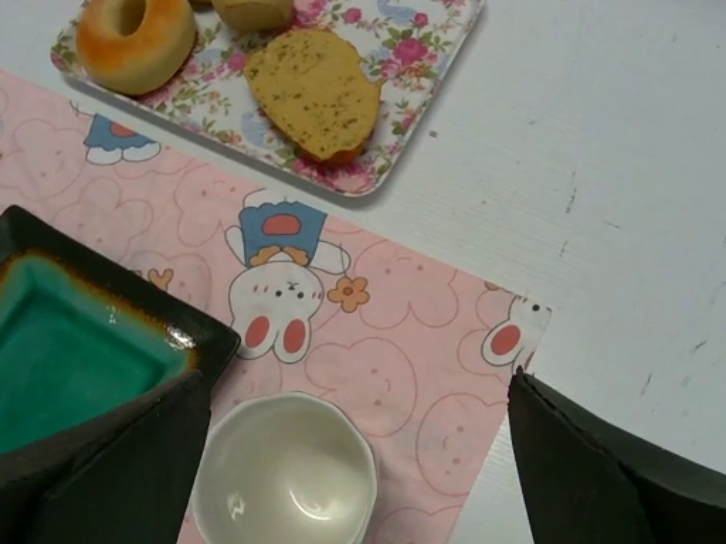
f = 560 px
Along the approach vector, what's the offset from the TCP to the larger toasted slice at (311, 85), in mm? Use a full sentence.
The axial distance from the jaws to the larger toasted slice at (311, 85) is 297 mm.

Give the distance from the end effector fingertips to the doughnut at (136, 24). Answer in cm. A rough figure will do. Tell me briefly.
The doughnut at (136, 24) sits 41 cm from the gripper's fingertips.

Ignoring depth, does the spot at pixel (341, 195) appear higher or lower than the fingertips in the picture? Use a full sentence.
The spot at pixel (341, 195) is higher in the picture.

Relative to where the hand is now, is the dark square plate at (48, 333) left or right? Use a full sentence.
With respect to the fingers, the dark square plate at (48, 333) is located on the left.

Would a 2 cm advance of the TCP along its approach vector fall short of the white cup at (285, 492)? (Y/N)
Y

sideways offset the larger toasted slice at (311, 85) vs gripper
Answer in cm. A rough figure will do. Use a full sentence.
The arm's lateral step to align the jaws with the larger toasted slice at (311, 85) is 5 cm to the left.

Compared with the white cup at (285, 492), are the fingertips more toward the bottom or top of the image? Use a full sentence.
The fingertips are closer to the top edge than the white cup at (285, 492).

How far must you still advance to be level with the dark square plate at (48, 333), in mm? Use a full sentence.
Along the gripper's pointing direction, the dark square plate at (48, 333) lies ahead of the fingertips by 149 mm.

